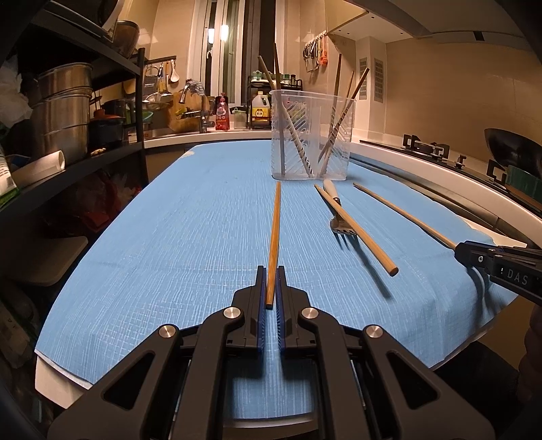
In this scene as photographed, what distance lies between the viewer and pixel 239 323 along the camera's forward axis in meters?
0.075

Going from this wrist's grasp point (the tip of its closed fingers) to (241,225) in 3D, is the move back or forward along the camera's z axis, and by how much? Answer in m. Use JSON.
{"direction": "forward", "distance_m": 0.071}

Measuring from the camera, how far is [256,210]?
0.770 ft

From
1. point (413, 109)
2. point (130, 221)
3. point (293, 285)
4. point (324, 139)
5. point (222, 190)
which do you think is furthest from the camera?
point (413, 109)

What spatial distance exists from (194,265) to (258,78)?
4.941 ft

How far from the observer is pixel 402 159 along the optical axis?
42.7cm

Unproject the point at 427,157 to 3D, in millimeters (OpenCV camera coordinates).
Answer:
(454, -181, 460)

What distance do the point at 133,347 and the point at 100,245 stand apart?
131 millimetres

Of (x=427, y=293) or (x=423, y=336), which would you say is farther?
(x=427, y=293)

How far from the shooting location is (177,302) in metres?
0.108

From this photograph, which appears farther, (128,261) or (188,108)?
(188,108)

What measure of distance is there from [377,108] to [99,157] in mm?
1414

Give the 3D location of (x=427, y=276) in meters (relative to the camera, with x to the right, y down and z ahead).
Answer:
(0.124, 0.045, 0.127)

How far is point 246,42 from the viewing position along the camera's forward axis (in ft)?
4.066

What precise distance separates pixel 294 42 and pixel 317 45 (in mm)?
408

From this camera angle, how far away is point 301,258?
0.509 ft

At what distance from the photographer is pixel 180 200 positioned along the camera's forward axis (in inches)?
10.23

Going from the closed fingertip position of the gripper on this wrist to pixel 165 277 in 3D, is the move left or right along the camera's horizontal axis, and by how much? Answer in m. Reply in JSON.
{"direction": "left", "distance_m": 0.073}

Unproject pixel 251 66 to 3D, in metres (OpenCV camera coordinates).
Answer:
(-0.162, -1.244, 1.351)

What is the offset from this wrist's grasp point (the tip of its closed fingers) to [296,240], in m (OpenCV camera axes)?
(0.022, -0.017, 0.047)

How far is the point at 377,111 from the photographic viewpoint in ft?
3.421

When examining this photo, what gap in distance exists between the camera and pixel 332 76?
1.025m

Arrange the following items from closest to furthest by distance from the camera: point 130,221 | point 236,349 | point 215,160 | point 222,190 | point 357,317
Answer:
point 236,349
point 357,317
point 130,221
point 222,190
point 215,160

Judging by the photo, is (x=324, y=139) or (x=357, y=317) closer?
(x=357, y=317)

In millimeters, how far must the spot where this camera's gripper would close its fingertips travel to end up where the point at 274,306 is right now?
23

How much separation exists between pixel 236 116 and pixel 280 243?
4.871 ft

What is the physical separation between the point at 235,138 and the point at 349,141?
74.2 centimetres
